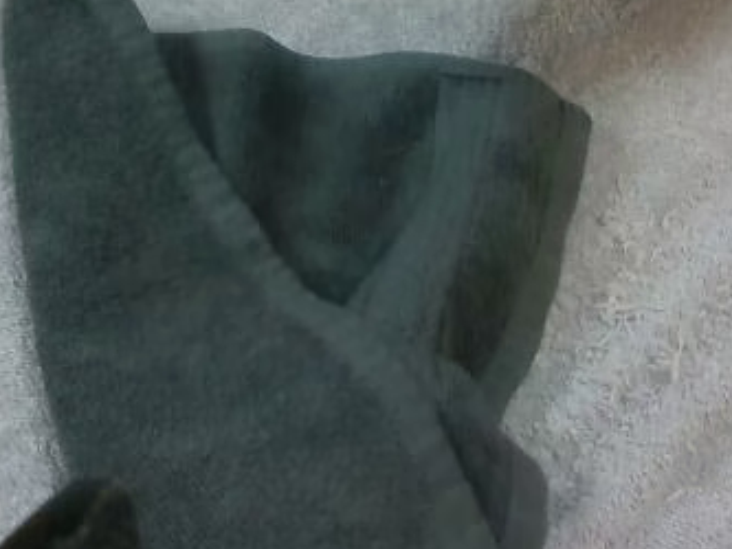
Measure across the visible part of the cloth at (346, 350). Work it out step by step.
Actual size: about 16.2 cm
Endpoints: (33, 317), (523, 370)
Size in pixels = sqrt((523 - 33)^2 + (370 - 317)^2) = 493 px
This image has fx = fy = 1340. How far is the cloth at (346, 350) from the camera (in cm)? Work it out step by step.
Distance = focal length * actual size / size in pixels = 1340 * 16.2 / 493 = 44.0 cm
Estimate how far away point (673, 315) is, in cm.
48.9
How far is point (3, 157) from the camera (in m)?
0.462
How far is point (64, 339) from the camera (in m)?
0.423
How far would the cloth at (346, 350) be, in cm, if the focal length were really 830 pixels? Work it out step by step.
Distance = focal length * actual size / size in pixels = 830 * 16.2 / 493 = 27.3 cm
